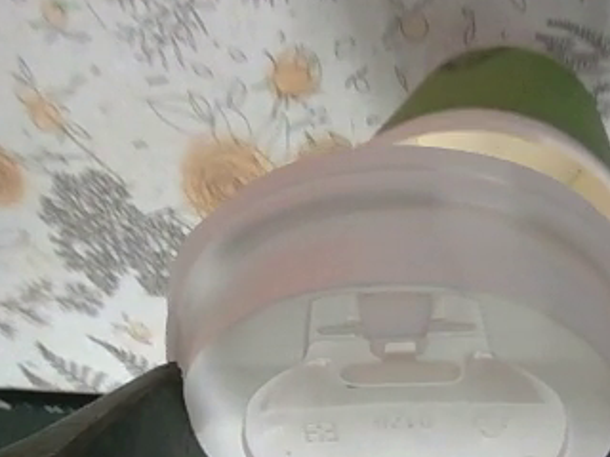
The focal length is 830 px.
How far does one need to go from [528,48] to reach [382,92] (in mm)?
53

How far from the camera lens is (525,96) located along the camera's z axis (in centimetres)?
20.4

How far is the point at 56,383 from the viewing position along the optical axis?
0.41 m

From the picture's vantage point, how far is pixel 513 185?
121mm

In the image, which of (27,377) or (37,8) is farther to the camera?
(27,377)

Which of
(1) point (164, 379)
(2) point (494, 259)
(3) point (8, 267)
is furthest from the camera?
(3) point (8, 267)

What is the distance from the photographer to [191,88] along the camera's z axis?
316mm

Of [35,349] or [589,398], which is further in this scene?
[35,349]

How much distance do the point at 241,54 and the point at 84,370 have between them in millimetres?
184

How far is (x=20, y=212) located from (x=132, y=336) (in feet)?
0.24

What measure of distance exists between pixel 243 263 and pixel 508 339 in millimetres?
41

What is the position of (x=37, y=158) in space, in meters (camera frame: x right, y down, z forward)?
(-0.107, -0.028, 0.351)

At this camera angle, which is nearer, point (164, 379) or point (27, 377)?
point (164, 379)

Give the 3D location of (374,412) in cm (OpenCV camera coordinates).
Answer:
(1.1, 3.0, 13.2)

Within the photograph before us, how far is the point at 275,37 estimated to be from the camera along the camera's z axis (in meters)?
0.30

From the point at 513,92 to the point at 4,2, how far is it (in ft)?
0.66

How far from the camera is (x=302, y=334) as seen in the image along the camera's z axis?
0.12 metres

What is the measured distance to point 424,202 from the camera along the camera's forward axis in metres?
0.12

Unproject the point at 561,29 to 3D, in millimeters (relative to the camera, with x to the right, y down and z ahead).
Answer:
(84, -65, 266)

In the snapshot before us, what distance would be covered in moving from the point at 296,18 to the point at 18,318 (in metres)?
0.20

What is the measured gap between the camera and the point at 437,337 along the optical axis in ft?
0.39

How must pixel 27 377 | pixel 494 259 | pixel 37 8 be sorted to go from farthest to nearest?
pixel 27 377
pixel 37 8
pixel 494 259

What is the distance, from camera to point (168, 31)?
307 millimetres
